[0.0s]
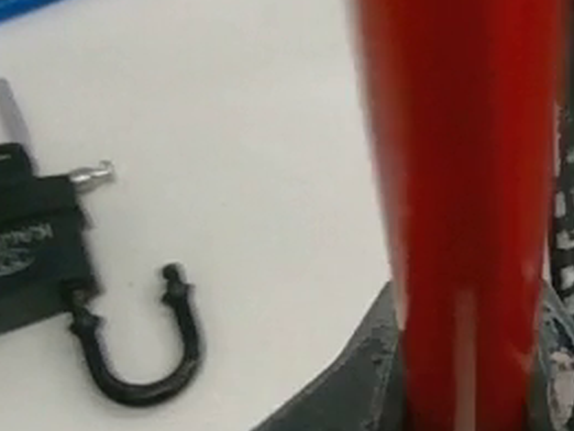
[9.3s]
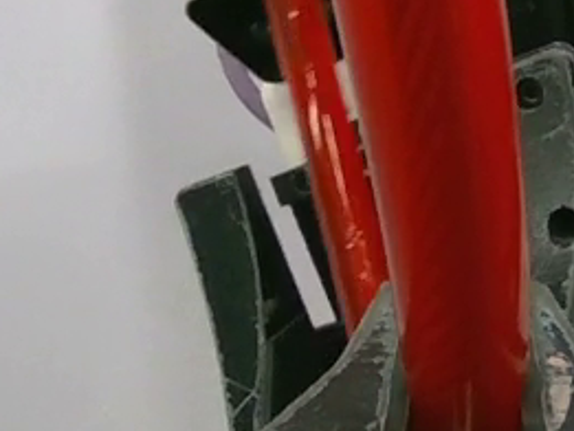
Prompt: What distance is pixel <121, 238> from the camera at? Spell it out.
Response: Ninety-one centimetres

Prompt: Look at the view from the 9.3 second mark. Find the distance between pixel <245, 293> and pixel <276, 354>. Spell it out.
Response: Two centimetres

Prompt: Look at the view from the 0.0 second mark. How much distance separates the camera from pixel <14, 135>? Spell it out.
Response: Forty-four centimetres

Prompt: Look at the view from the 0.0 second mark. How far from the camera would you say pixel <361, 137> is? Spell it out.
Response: Forty-one centimetres

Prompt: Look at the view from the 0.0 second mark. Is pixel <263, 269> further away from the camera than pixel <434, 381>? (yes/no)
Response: Yes

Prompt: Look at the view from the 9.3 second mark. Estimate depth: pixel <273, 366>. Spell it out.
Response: Twenty-four centimetres

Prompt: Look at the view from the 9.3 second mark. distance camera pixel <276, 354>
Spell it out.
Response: Twenty-four centimetres

